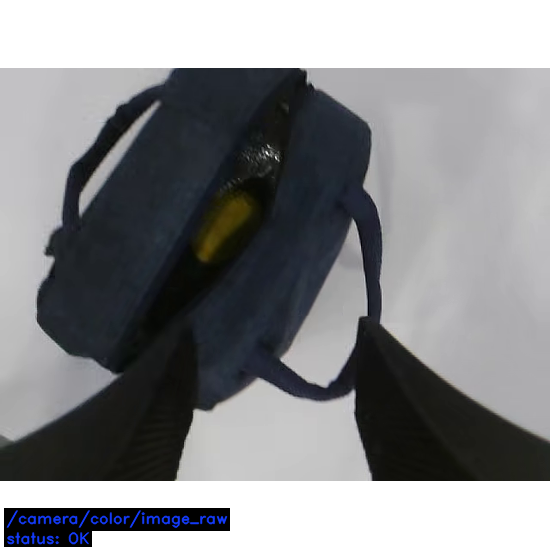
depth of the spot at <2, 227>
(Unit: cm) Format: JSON {"estimate_cm": 42.6}
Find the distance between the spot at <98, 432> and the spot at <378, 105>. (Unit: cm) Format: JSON {"estimate_cm": 44.1}
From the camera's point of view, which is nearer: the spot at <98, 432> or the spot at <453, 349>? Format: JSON {"estimate": "spot at <98, 432>"}
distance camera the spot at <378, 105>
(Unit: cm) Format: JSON {"estimate_cm": 44.4}
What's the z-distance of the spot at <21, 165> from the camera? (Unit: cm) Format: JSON {"estimate_cm": 43.5}
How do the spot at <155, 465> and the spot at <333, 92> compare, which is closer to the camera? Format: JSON {"estimate": "spot at <155, 465>"}
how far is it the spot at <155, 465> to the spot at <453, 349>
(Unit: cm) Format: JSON {"estimate_cm": 37.8}
